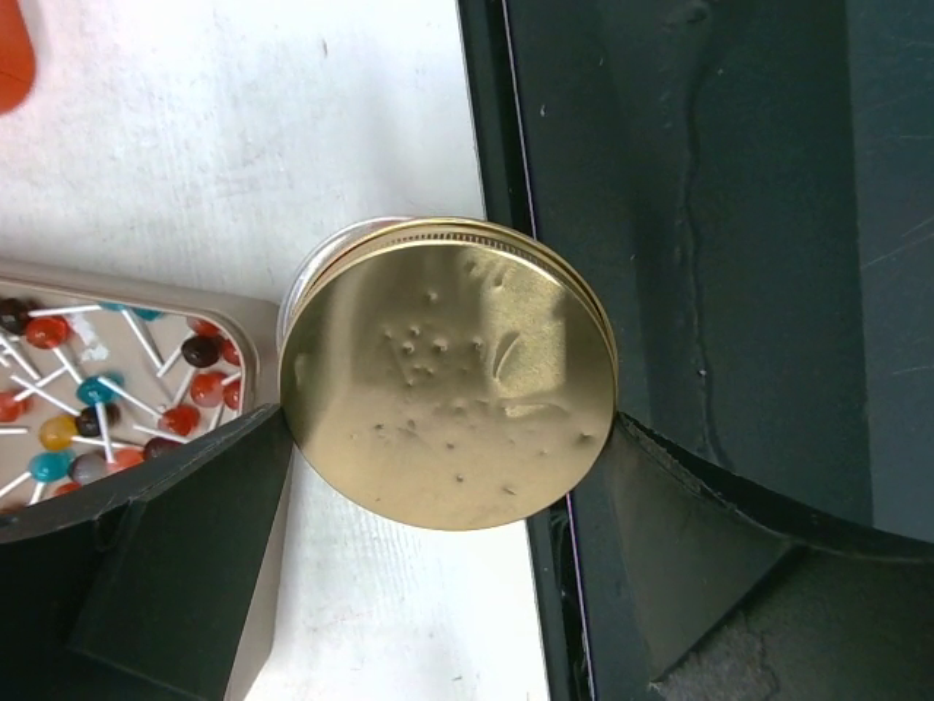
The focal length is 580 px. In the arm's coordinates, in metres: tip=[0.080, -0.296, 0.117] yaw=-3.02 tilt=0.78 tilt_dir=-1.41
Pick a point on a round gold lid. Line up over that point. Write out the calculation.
Round gold lid: at (448, 368)
Going straight down, the gripper lands at: (444, 423)
Error right in the picture ≈ 0.002 m
Error up in the picture ≈ 0.016 m
Picture right, in the arm's axes = (cos(yaw), sin(yaw)) = (cos(-3.02), sin(-3.02)) = (-0.993, -0.121)
Picture up, in the arm's axes = (-sin(yaw), cos(yaw)) = (0.121, -0.993)
Move = error right × picture right + error up × picture up = 0.002 × (-0.993, -0.121) + 0.016 × (0.121, -0.993) = (0.000, -0.016) m
New position = tip + move = (0.080, -0.296) + (0.000, -0.016) = (0.080, -0.312) m
Distance to move = √(0.000² + (-0.016)²) = 0.016 m
Lined up before the move (within 0.02 m)? 0.016 < 0.02, so yes
